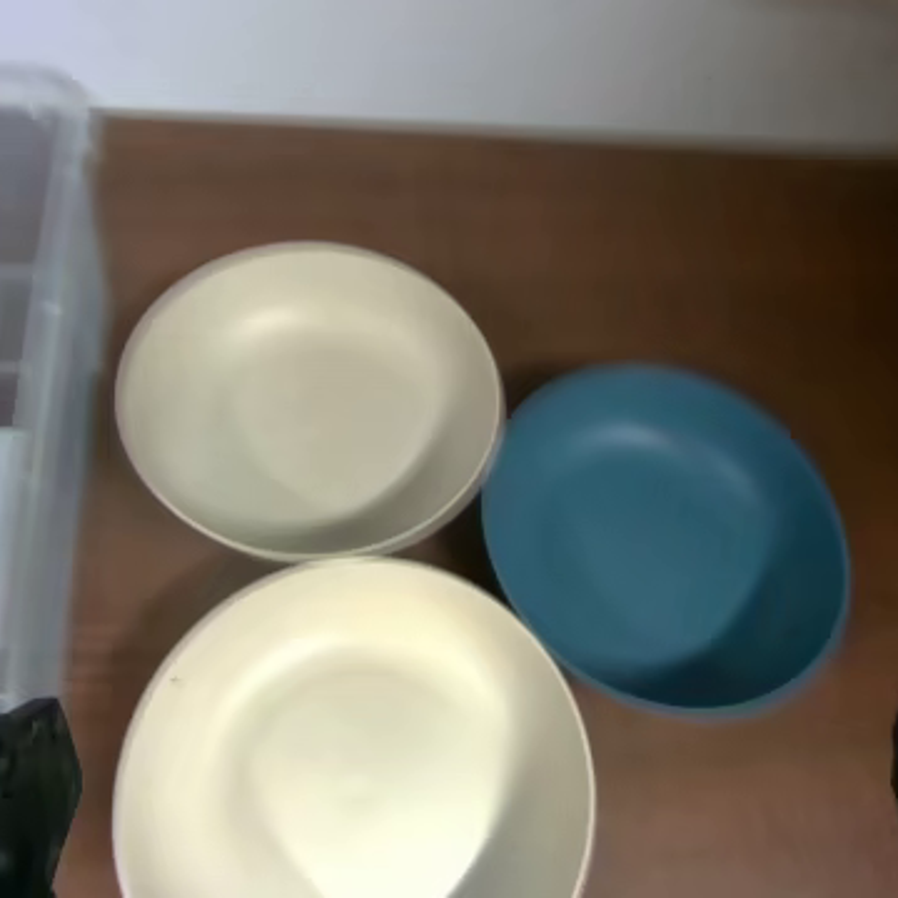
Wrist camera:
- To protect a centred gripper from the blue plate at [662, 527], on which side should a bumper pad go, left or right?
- Right.
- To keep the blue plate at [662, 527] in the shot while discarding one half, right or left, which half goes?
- Left.
